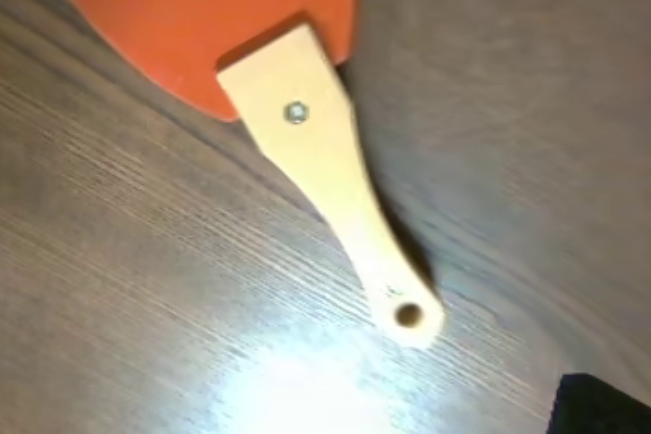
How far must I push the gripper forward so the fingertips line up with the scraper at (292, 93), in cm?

12.1 cm

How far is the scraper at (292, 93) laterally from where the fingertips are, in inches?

right 0.4 in

